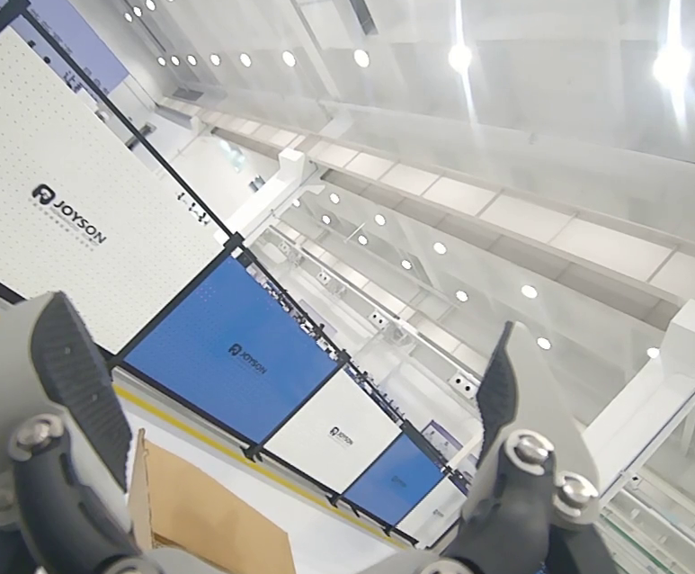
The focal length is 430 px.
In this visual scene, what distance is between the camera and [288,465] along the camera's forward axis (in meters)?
3.86

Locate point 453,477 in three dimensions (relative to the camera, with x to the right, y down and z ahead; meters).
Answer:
(1.445, 2.597, 5.945)

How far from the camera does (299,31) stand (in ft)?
35.34

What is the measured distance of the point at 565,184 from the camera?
961.6cm

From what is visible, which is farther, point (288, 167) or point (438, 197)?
point (288, 167)

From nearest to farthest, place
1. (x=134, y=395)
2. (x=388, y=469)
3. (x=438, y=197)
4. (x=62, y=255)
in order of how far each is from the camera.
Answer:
(x=62, y=255) → (x=134, y=395) → (x=388, y=469) → (x=438, y=197)

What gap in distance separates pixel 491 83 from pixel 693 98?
342.0cm

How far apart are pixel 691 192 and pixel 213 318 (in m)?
8.95

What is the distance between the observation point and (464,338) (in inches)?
465.98

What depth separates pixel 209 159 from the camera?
13.04m

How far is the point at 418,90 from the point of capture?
1028.5 centimetres

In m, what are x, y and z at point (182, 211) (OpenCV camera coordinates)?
(-0.948, -0.439, 2.399)

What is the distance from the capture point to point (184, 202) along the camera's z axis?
239.0 centimetres

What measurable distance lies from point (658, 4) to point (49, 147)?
817.4 centimetres

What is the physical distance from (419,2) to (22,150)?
29.513 feet

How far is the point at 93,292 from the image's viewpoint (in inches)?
90.46

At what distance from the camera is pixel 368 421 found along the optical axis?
13.820ft

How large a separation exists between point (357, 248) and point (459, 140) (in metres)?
4.14

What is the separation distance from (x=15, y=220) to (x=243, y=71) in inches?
523.09

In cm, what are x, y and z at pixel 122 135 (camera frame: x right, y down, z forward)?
(-115.7, -79.3, 210.6)

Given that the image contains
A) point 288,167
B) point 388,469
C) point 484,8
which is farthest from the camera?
point 288,167

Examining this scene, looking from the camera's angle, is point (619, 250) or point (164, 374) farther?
point (619, 250)
